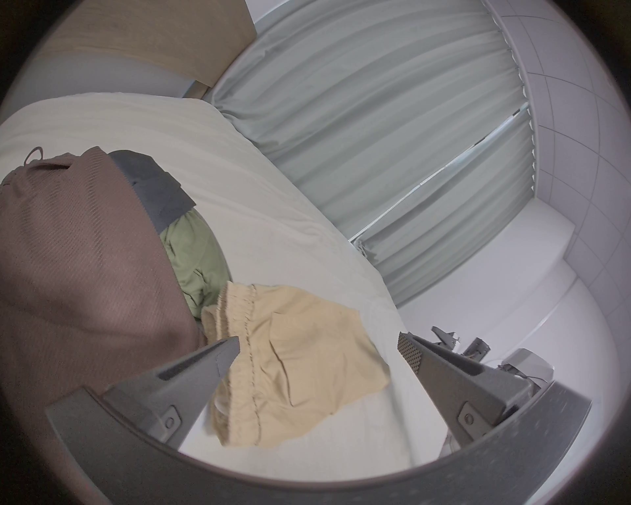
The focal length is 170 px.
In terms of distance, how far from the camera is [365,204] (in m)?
1.222

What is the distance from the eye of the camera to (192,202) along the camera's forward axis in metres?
0.218

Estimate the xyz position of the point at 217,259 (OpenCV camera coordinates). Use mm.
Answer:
(-128, 9, 204)

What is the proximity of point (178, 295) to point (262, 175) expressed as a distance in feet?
2.088

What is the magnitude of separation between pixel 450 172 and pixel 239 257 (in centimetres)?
159.0

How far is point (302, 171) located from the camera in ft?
3.391

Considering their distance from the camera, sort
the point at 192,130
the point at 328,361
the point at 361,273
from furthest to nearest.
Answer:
1. the point at 361,273
2. the point at 192,130
3. the point at 328,361

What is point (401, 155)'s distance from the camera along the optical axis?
991 millimetres

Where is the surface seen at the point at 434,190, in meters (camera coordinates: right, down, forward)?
(0.960, -0.502, 1.149)

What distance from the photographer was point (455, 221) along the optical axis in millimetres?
1367

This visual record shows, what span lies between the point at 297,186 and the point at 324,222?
0.312m

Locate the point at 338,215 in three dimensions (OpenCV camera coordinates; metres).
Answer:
(0.173, -0.285, 1.264)

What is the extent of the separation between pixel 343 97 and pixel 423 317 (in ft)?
7.591

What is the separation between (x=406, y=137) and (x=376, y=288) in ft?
3.412

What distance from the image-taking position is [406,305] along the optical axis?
2.018 meters

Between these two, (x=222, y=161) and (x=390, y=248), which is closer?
(x=222, y=161)

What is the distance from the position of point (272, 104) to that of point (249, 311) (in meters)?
1.070

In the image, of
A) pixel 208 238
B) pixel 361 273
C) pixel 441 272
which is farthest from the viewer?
pixel 441 272

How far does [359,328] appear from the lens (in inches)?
18.31

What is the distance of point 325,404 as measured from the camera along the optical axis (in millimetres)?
188

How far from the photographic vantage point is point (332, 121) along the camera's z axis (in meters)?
0.864

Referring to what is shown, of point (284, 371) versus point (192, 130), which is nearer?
point (284, 371)
